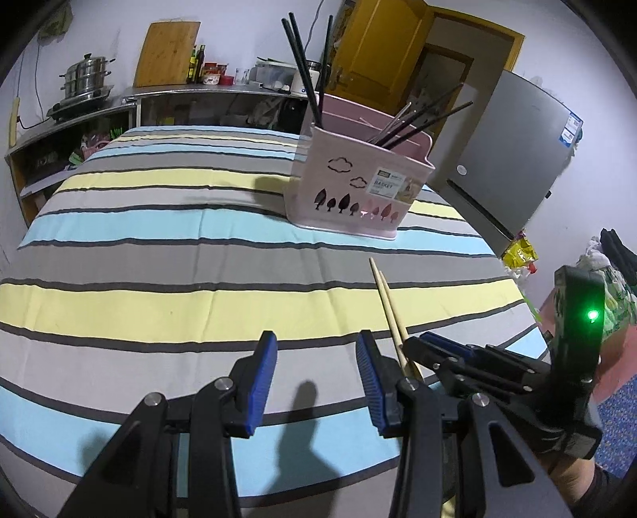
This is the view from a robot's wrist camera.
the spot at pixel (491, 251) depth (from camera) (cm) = 37.9
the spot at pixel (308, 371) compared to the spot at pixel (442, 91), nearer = spot at pixel (308, 371)
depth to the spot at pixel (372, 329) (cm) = 19.8
